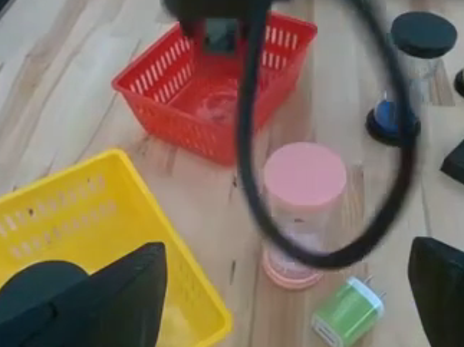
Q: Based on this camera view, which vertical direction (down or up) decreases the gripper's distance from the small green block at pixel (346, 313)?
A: down
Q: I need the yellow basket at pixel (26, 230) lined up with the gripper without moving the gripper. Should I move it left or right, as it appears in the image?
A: right
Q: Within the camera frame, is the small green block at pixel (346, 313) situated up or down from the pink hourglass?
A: down
